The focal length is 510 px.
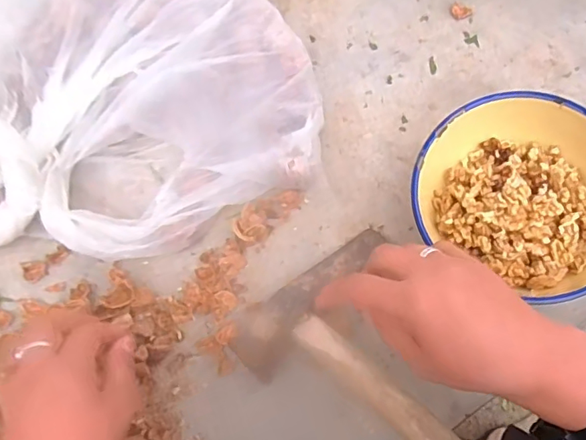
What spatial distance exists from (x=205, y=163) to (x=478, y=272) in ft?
0.946

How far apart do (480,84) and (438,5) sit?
11.3 centimetres

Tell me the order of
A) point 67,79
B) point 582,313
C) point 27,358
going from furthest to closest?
1. point 67,79
2. point 582,313
3. point 27,358

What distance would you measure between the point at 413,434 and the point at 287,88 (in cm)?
35.0

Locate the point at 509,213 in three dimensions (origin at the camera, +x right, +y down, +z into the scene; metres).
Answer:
(0.187, -0.006, 0.410)

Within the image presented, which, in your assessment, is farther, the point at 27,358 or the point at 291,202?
the point at 291,202

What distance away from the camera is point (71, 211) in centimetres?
52.5

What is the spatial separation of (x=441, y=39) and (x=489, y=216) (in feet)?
0.839

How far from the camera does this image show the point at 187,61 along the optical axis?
536 millimetres

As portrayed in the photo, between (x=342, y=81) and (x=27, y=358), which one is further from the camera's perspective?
(x=342, y=81)

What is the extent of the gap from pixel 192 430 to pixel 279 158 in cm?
25.8

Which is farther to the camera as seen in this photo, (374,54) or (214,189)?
(374,54)

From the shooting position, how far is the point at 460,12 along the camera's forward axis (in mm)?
575

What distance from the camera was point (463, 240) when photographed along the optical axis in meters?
0.427

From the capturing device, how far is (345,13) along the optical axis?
604 millimetres

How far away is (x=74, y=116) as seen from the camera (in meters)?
0.532

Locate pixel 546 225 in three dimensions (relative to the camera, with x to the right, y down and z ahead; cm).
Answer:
(22.5, 0.4, 41.7)

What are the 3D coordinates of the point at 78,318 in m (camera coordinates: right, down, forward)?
(-0.161, 0.079, 0.428)

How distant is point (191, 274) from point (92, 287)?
9.4 cm

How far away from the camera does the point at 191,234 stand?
1.649 ft

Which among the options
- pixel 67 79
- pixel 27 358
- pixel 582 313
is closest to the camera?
pixel 27 358

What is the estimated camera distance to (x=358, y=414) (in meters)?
0.431

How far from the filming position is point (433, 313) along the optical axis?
0.270 metres
